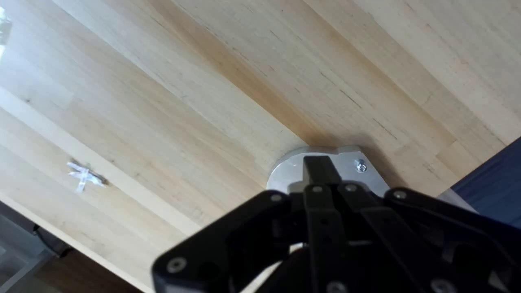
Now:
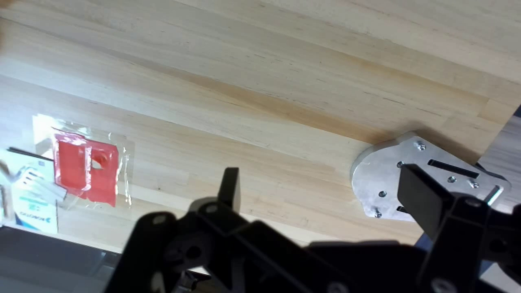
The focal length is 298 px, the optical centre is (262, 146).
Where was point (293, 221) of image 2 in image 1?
[184, 207]
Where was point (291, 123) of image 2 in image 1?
[221, 78]
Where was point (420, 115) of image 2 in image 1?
[374, 129]
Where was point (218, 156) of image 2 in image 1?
[117, 87]
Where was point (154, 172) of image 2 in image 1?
[27, 75]
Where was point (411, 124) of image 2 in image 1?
[360, 137]
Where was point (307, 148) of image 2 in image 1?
[231, 119]
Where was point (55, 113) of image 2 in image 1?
out of view
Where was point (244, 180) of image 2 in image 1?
[140, 131]
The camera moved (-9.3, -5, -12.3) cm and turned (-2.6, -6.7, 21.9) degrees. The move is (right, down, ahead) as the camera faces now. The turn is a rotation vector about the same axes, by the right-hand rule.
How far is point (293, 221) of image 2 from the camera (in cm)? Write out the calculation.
Same point in image 1: (184, 207)
Lens distortion: small
Corrected for the turn = (184, 207) rotated by (2.6, 6.7, -21.9) degrees = (245, 210)
Disparity in x = 245 - 293 = -48 px
Pixels from centre = 245 - 262 = -17 px
Depth = (focal length * move right - pixels from centre * move ahead) / disparity = (298 * (-9.3) - (-17) * (-12.3)) / (-48) = (-2771.4 - 209.1) / (-48) = -2980.5 / (-48) = 62.1 cm
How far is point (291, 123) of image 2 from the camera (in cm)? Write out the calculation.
Same point in image 1: (221, 78)
Lens distortion: small
Corrected for the turn = (221, 78) rotated by (2.6, 6.7, -21.9) degrees = (230, 79)
Disparity in x = 230 - 291 = -61 px
Pixels from centre = 230 - 262 = -32 px
Depth = (focal length * move right - pixels from centre * move ahead) / disparity = (298 * (-9.3) - (-32) * (-12.3)) / (-61) = (-2771.4 - 393.6) / (-61) = -3165 / (-61) = 51.9 cm
